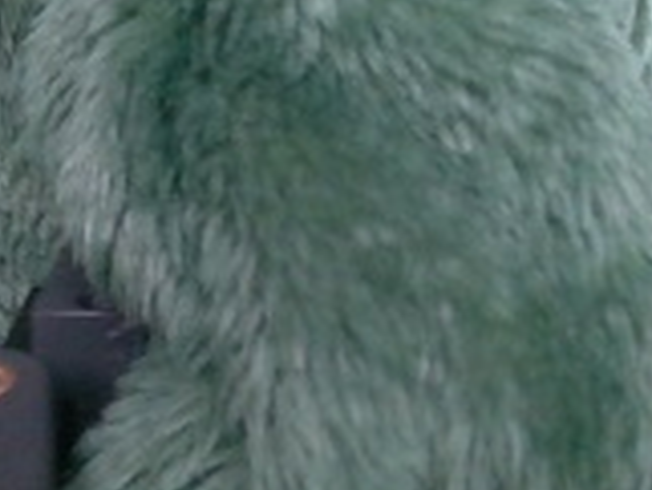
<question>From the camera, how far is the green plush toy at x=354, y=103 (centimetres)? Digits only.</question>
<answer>7.2</answer>
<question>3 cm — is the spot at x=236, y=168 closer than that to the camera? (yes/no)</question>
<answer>no</answer>
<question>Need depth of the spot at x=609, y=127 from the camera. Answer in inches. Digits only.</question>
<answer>2.9</answer>
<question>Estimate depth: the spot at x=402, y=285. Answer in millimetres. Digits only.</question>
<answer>70</answer>
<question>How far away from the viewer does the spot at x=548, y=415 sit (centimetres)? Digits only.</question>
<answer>7.0</answer>
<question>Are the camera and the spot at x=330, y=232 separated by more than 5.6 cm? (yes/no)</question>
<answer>yes</answer>
